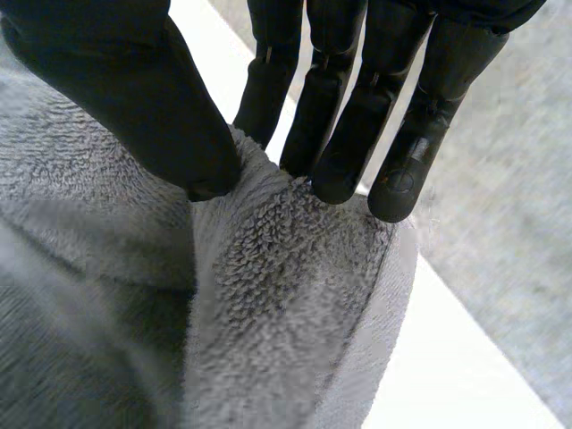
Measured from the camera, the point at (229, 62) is 0.600 metres away.
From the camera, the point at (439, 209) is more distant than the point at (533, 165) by 0.076 metres.
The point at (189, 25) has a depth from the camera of 0.592 metres.
